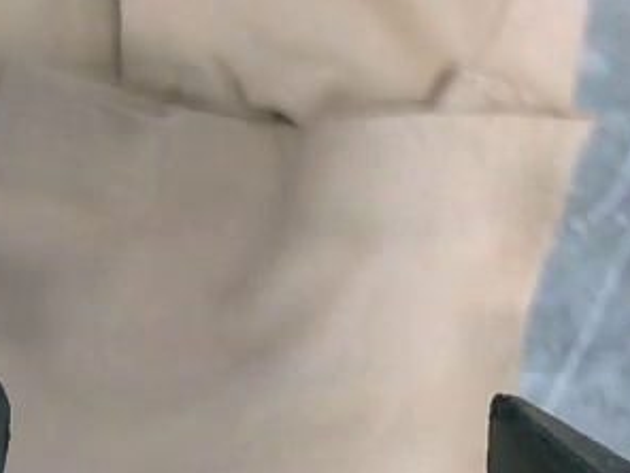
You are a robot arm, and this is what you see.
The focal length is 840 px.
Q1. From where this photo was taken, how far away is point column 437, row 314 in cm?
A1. 32.9 cm

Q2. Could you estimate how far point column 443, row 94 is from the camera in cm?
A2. 31.0 cm

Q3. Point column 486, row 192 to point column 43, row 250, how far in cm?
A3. 17.3 cm

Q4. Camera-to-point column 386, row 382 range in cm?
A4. 32.1 cm

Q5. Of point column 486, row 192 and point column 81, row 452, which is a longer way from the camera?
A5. point column 486, row 192

